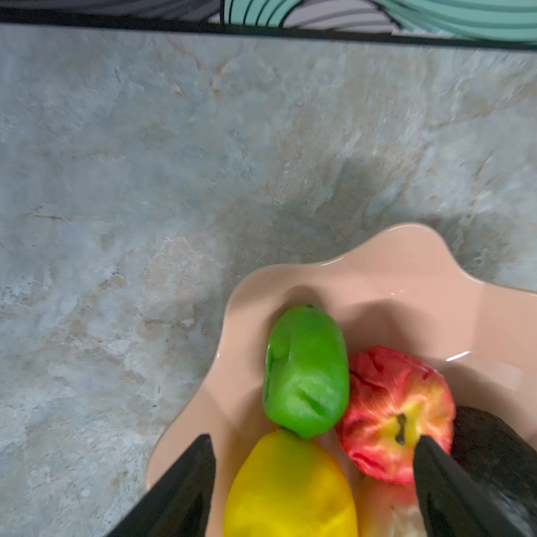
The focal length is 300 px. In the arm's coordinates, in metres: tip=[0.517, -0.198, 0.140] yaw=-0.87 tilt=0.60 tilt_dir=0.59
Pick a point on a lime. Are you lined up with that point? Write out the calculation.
Lime: at (306, 372)
Where the gripper would land if lowered vertically: (301, 402)
Gap right in the image ≈ 0.002 m
Gap up in the image ≈ 0.014 m
Image right, in the arm's axes = (cos(yaw), sin(yaw)) = (cos(-0.87), sin(-0.87)) = (0.645, -0.764)
Image up, in the arm's axes = (-sin(yaw), cos(yaw)) = (0.764, 0.645)
Move = gap right × image right + gap up × image up = 0.002 × (0.645, -0.764) + 0.014 × (0.764, 0.645) = (0.012, 0.008) m
Target = tip + move = (0.517, -0.198) + (0.012, 0.008) = (0.529, -0.190) m
Length of the move = √(0.012² + 0.008²) = 0.014 m
Lined up (within 0.02 m)? 0.014 < 0.02, so yes
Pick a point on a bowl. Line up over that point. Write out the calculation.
Bowl: at (401, 260)
Where the gripper would land if lowered vertically: (301, 402)
Gap right in the image ≈ 0.060 m
Gap up in the image ≈ 0.070 m
Image right, in the arm's axes = (cos(yaw), sin(yaw)) = (cos(-0.87), sin(-0.87)) = (0.645, -0.764)
Image up, in the arm's axes = (-sin(yaw), cos(yaw)) = (0.764, 0.645)
Move = gap right × image right + gap up × image up = 0.060 × (0.645, -0.764) + 0.070 × (0.764, 0.645) = (0.092, -0.001) m
Target = tip + move = (0.517, -0.198) + (0.092, -0.001) = (0.609, -0.199) m
Length of the move = √(0.092² + (-0.001)²) = 0.092 m
Lined up already (within 0.02 m)? 0.092 ≥ 0.02, so no
